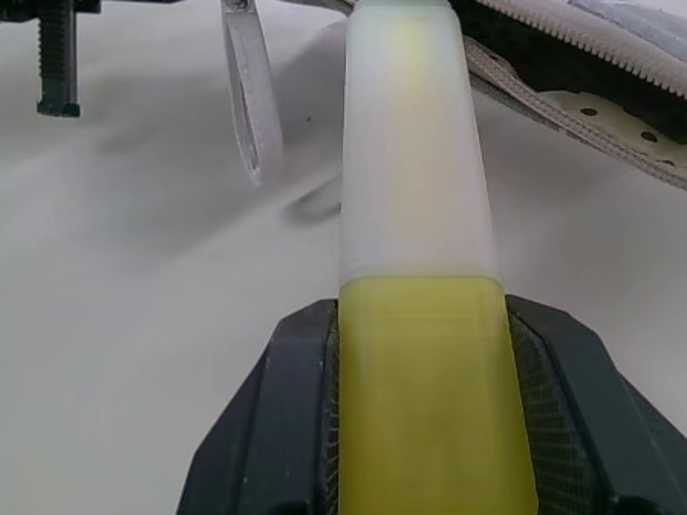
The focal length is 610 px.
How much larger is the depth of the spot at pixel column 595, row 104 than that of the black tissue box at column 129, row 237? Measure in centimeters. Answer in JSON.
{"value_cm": null}
I want to know how far the spot at pixel column 224, row 503 is from the camera. Measure in centimeters. Answer in JSON.
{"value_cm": 6.0}
Find the depth of the yellow highlighter at column 420, row 274. Measure in centimeters. Answer in JSON.
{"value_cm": 9.0}
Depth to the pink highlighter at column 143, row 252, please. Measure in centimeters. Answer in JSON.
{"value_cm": null}
